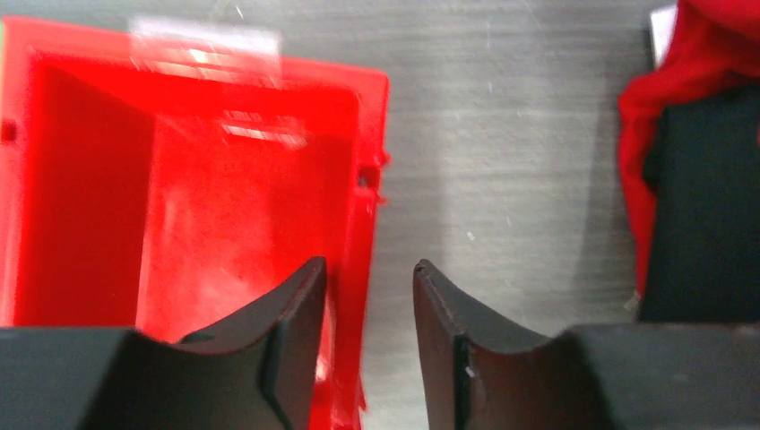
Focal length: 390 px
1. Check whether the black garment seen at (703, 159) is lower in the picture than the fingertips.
No.
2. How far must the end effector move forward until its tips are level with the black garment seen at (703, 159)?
To be level with the black garment seen at (703, 159), the gripper must still advance 0.051 meters.
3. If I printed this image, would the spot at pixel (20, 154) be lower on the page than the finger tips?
No.
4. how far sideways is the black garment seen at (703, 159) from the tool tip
The off-center distance of the black garment seen at (703, 159) from the gripper centerline is 0.153 meters to the right.
